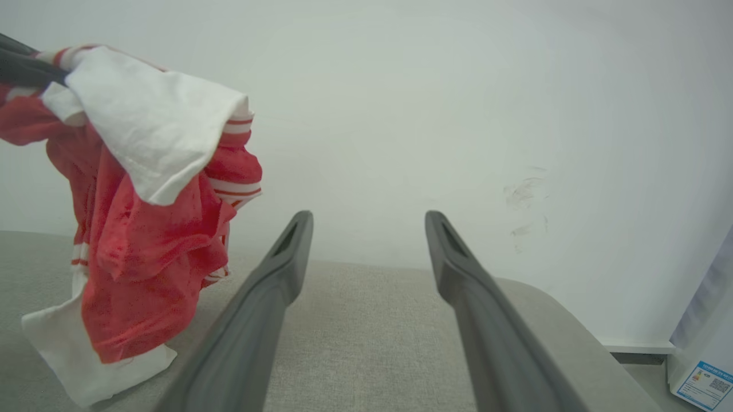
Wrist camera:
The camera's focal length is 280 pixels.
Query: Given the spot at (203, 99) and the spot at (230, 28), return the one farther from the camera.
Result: the spot at (230, 28)
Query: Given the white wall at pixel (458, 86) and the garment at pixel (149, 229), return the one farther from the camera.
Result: the white wall
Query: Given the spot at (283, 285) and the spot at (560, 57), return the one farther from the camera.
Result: the spot at (560, 57)
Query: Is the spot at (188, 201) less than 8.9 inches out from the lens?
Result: yes
